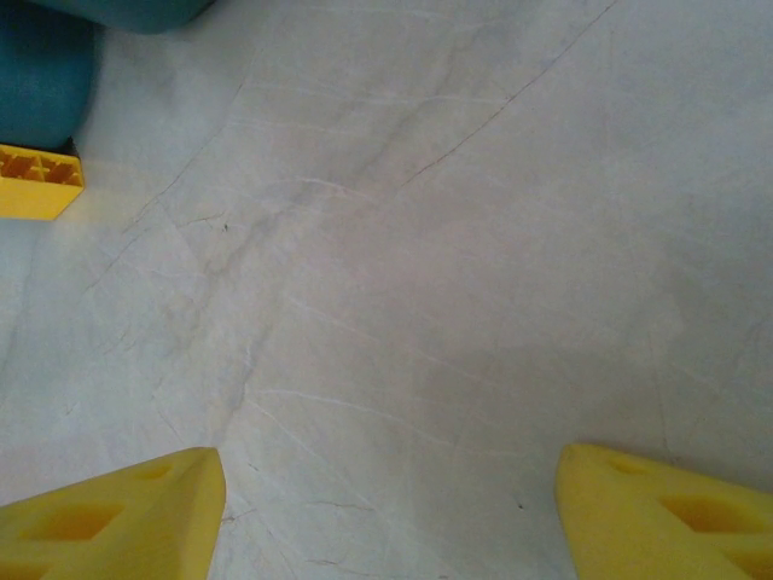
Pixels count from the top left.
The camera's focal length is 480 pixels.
On which side of the yellow lego located at [41, 181], right or left as the camera sees it, should a brace go so it doesn't tip when the gripper pushes it sideways?
Left.
To set a cup down as far from the teal container located at [46, 45] as possible, which side of the image should it go on, left or right?
Right.
